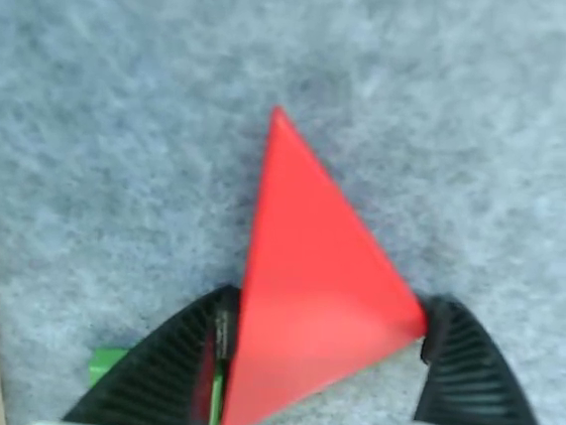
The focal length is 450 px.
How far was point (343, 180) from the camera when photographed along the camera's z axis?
0.326 ft

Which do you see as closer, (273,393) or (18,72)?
(18,72)

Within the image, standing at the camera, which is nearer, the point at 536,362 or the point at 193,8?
the point at 193,8

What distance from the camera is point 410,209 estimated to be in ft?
0.335

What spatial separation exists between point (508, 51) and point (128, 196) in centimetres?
8.5

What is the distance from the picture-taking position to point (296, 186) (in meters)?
0.091

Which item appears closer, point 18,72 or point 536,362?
point 18,72

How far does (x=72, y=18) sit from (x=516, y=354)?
132 millimetres

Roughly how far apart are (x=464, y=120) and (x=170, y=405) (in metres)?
0.080

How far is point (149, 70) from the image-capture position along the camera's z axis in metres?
0.090

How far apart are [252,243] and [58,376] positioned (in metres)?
0.079

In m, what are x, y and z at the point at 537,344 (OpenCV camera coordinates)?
(0.067, 0.035, 0.119)

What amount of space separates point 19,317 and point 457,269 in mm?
115

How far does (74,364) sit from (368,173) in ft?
0.325

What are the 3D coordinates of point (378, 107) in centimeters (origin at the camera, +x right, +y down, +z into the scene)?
(1.9, -2.1, 9.1)

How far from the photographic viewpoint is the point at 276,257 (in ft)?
0.322

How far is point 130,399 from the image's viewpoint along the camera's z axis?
0.270 ft

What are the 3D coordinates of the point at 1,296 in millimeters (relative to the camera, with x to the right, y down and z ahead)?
(-74, 22, 118)

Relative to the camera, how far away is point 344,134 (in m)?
0.094

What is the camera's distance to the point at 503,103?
90 mm

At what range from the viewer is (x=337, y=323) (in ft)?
0.346
